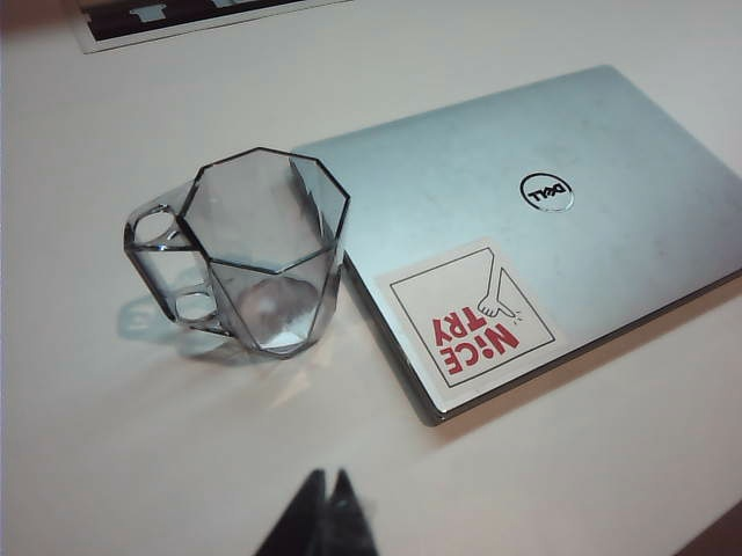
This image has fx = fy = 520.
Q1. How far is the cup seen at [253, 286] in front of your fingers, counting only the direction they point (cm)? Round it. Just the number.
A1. 15

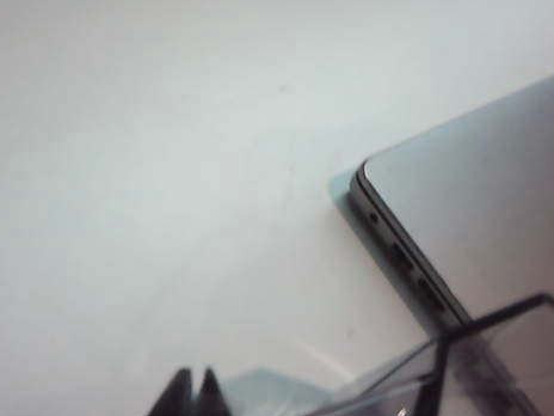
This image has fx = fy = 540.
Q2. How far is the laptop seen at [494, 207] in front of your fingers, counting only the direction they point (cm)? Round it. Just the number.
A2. 14

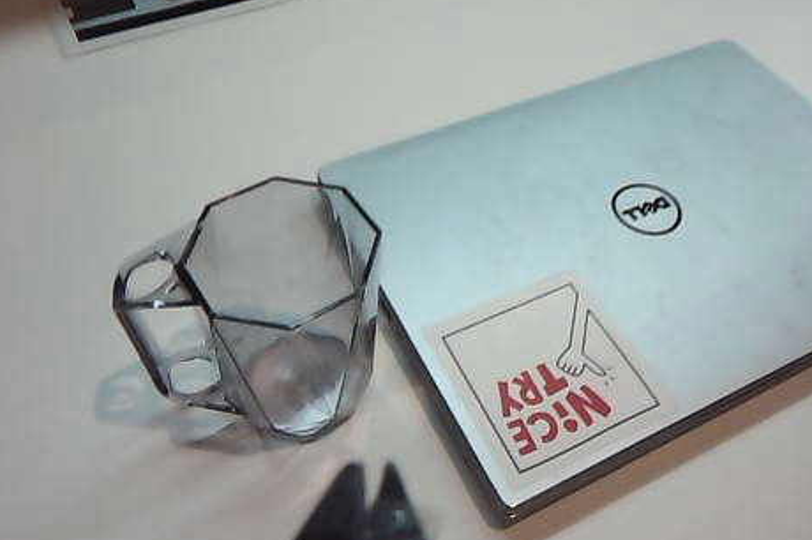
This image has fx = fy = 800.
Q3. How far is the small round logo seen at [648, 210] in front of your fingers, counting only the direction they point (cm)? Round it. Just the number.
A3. 33

